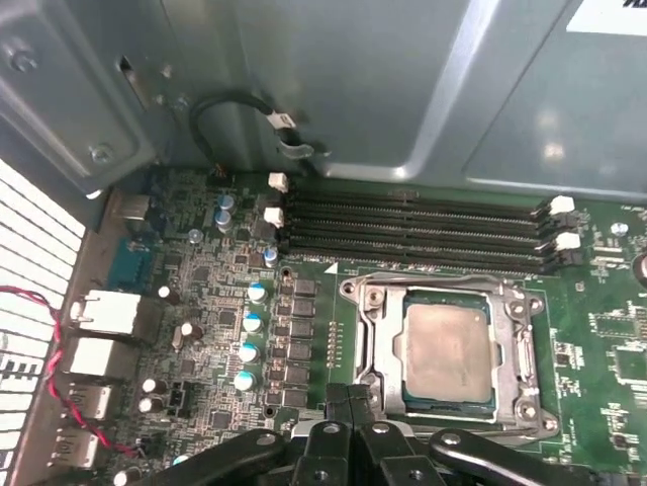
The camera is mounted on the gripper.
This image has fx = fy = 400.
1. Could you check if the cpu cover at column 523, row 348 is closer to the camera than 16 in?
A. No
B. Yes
B.
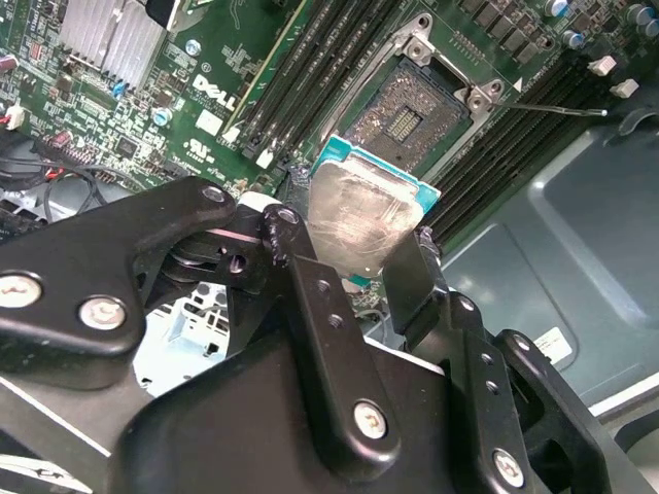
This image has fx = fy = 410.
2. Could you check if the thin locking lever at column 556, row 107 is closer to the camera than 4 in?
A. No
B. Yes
A.
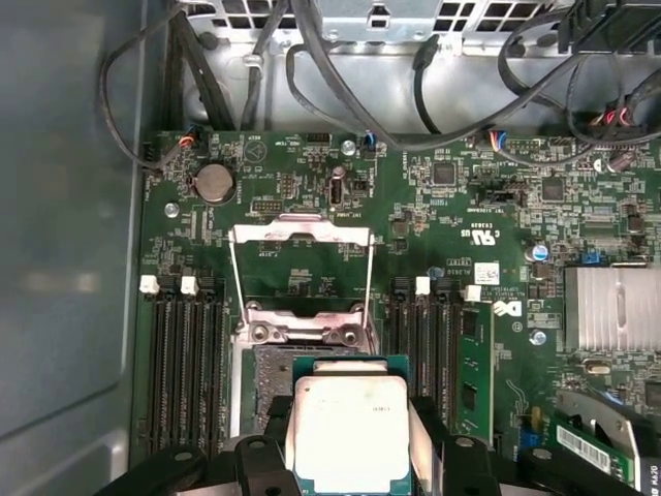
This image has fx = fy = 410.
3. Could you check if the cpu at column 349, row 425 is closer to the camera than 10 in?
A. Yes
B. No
A.
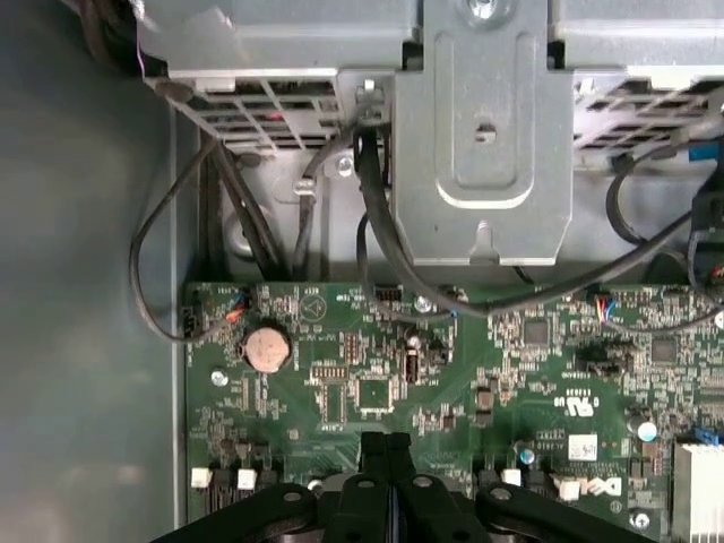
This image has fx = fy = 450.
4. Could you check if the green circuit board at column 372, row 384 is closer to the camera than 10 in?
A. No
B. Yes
B.
